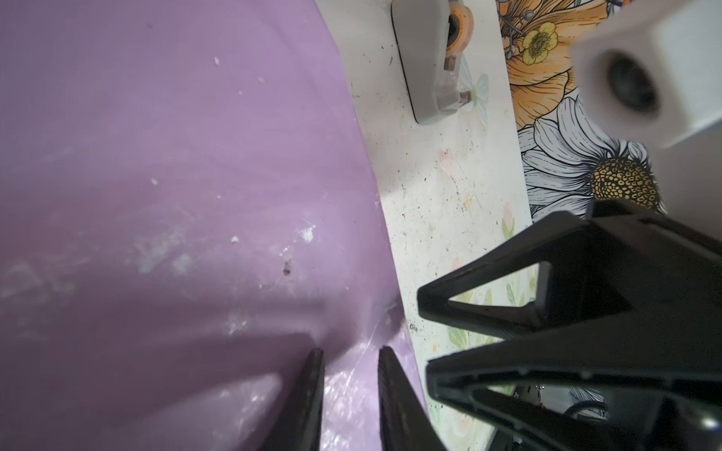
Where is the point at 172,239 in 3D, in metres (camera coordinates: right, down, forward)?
(-0.046, 0.003, 0.062)

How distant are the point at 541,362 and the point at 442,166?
0.25 m

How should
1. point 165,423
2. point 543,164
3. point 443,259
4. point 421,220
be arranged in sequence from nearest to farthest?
point 165,423 → point 421,220 → point 443,259 → point 543,164

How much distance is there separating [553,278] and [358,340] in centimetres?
9.4

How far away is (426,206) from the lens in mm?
282

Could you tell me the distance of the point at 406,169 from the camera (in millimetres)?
261

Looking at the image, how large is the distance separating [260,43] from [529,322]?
0.548ft

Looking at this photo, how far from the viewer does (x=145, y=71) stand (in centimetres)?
5.9

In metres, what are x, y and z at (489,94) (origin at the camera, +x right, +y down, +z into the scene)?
(0.206, -0.198, 0.420)

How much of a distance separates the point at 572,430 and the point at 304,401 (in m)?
0.10

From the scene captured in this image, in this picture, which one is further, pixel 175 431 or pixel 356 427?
pixel 356 427

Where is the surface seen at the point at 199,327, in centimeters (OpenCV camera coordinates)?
(-4.2, 2.5, 6.8)

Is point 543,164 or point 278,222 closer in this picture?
point 278,222

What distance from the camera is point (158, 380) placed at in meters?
0.06

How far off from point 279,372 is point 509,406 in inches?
3.31

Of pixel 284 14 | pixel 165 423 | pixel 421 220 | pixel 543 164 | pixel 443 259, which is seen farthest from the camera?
pixel 543 164

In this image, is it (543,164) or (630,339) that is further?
(543,164)

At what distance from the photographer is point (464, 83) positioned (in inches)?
14.23

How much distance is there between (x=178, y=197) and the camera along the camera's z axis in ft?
0.21

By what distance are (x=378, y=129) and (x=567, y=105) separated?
478mm

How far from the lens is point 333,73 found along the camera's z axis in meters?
0.10

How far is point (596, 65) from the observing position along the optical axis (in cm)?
8.5

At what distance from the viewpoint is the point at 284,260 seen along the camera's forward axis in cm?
8.4
